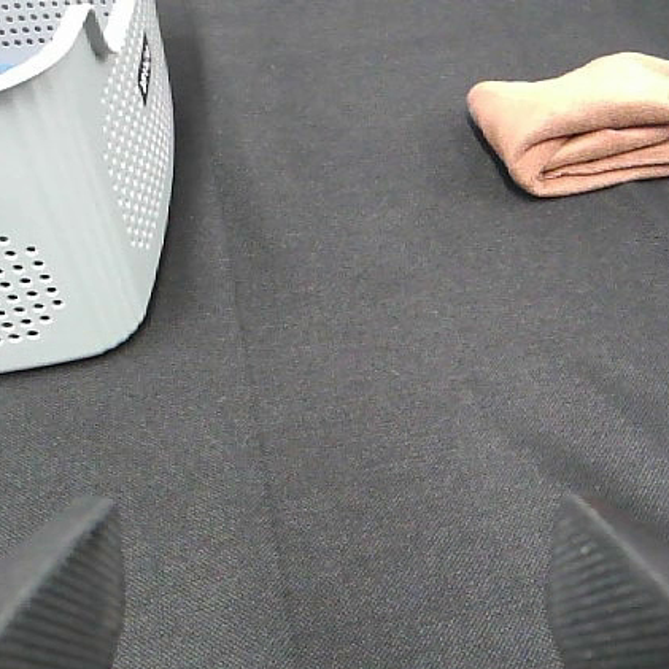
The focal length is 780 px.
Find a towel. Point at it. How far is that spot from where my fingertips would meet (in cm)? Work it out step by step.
Where the fingertips would meet: at (333, 552), depth ≈ 12.1 cm
Towel: at (610, 119), depth ≈ 51.9 cm
Forward = object depth - fingertip depth = 51.9 - 12.1 = 39.8 cm
Right of the fingertips ≈ 18.2 cm
Down from the fingertips ≈ -18.0 cm
Straight-line distance = √(forward² + right² + down²) = √(39.8² + 18.2² + (-18.0)²) = 47.3 cm
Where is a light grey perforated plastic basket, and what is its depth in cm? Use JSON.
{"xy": [5, 208], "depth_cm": 36.7}
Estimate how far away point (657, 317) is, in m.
0.47
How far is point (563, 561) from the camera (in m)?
0.11
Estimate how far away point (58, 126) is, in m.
0.35
